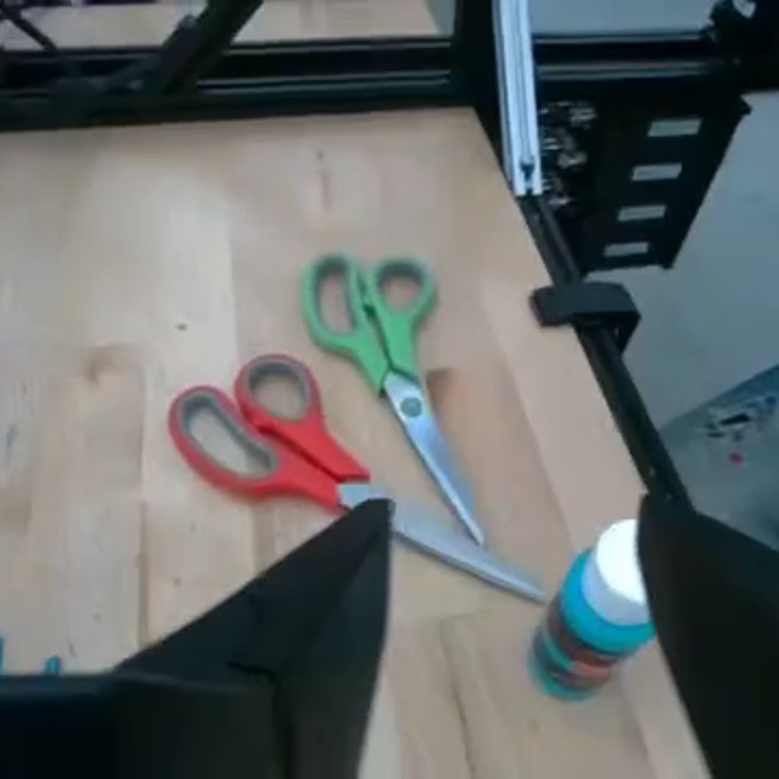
A horizontal scan of the image sees the green-handled scissors before the white cap near column 615, row 587. At which edge, right or left, does the scan finish?
a: left
b: right
-> b
To push the white cap near column 615, row 587 away from the green-handled scissors, which side of the white cap near column 615, row 587 does my hand go on, left or right, from the camera's view?
a: left
b: right
-> a
If a sonar at the camera pinged, whose echo would come back first, the white cap near column 615, row 587 or the green-handled scissors?
a: the white cap
b: the green-handled scissors
-> a
